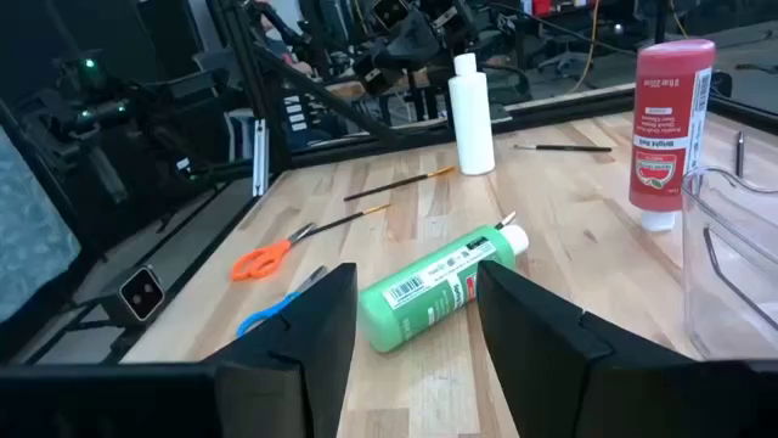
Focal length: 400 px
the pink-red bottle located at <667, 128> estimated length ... 16.7cm.
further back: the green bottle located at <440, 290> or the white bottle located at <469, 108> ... The white bottle.
